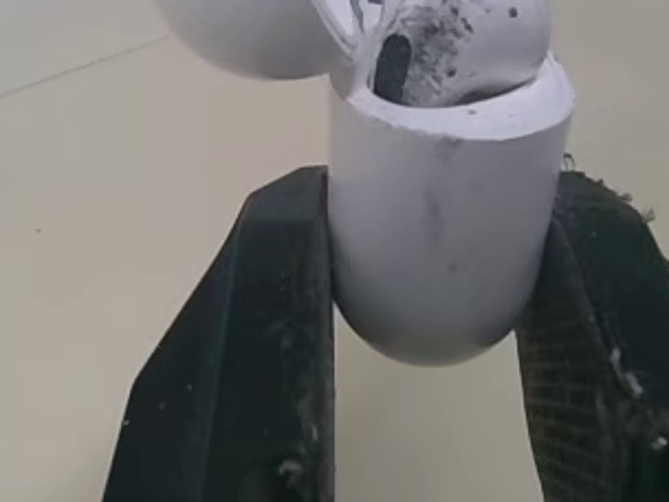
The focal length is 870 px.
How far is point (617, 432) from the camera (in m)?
0.06
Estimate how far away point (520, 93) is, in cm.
7.0
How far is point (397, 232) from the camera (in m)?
0.07
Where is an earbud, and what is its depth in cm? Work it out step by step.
Location: (465, 23)
Edges: (381, 18), (549, 18)
Apparent size = 549 - 381 = 168 px
Actual size ≈ 1.4 cm
Depth = focal length × actual size / apparent size = 870 × 1.4 / 168 = 7.2 cm
